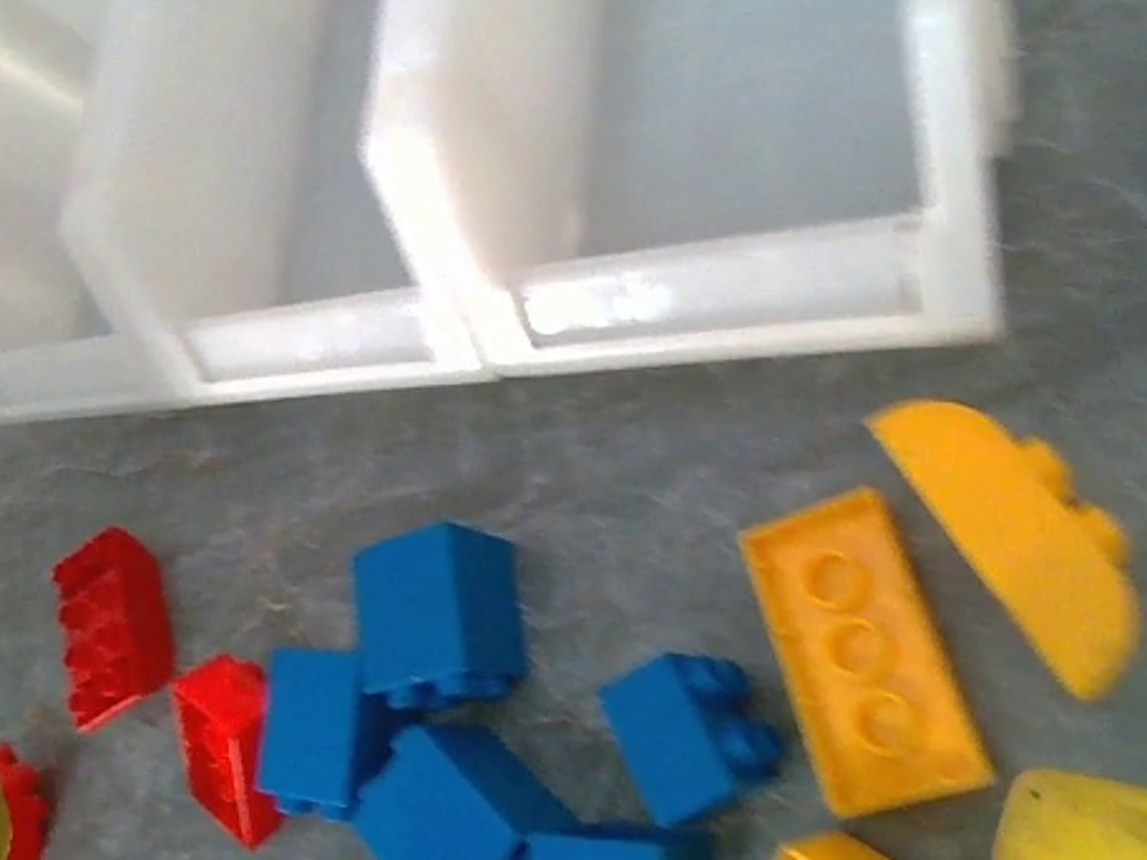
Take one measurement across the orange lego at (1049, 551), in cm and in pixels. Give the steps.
Physical span ≈ 5.6 cm
Edges: (936, 404), (1131, 657)
Apparent span = √((1131 - 936)² + (657 - 404)²) = 319 px
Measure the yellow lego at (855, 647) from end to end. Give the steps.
Physical span ≈ 6.3 cm
Edges: (805, 515), (915, 801)
Apparent span = √((915 - 805)² + (801 - 515)²) = 306 px
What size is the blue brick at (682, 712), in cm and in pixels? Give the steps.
Physical span ≈ 3.2 cm
Edges: (656, 659), (728, 803)
Apparent span = √((728 - 656)² + (803 - 659)²) = 161 px
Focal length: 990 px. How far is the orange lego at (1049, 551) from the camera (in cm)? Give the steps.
Depth = focal length × physical span / apparent span = 990 × 5.6 / 319 = 17.4 cm
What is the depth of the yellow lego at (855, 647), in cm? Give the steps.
Depth = focal length × physical span / apparent span = 990 × 6.3 / 306 = 20.4 cm
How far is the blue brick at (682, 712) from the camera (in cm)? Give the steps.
Depth = focal length × physical span / apparent span = 990 × 3.2 / 161 = 19.7 cm
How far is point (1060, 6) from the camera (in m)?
0.232
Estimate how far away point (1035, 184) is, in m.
0.225
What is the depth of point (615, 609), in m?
0.256
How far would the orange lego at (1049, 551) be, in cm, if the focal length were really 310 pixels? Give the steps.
Depth = focal length × physical span / apparent span = 310 × 5.6 / 319 = 5.4 cm
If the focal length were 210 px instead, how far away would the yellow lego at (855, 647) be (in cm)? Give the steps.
Depth = focal length × physical span / apparent span = 210 × 6.3 / 306 = 4.3 cm
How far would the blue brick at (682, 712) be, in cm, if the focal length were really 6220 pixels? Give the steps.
Depth = focal length × physical span / apparent span = 6220 × 3.2 / 161 = 123.6 cm
